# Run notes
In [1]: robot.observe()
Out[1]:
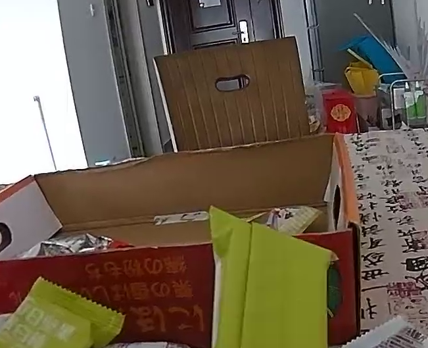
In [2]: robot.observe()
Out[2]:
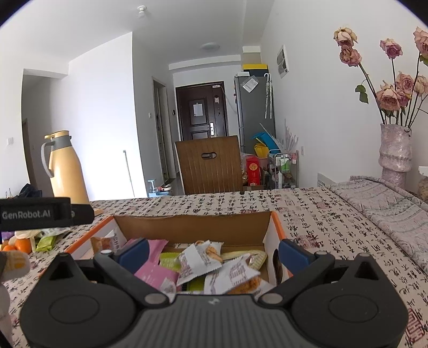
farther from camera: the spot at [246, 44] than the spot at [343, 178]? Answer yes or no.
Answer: yes
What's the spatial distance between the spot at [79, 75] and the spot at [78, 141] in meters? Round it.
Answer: 1.12 m
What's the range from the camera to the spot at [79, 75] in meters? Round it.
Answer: 2.24 m
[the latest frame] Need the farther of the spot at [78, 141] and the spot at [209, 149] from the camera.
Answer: the spot at [78, 141]
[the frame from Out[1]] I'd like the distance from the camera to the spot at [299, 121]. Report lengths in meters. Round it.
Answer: 1.31 m
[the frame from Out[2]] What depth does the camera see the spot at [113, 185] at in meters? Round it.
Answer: 2.78 m
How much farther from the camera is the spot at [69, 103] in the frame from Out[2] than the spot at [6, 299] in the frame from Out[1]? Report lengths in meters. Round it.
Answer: 2.11 m
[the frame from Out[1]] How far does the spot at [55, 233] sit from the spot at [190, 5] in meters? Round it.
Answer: 4.53 m
